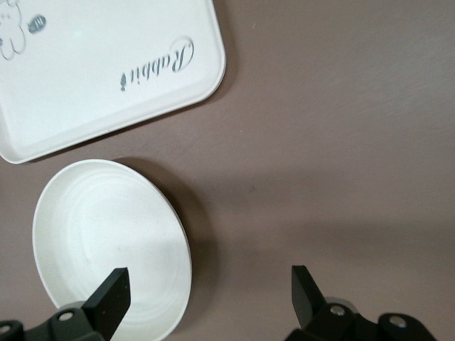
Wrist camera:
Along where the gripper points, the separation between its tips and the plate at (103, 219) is 13.4 centimeters.
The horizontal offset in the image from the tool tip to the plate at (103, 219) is 12.4 centimeters to the left.
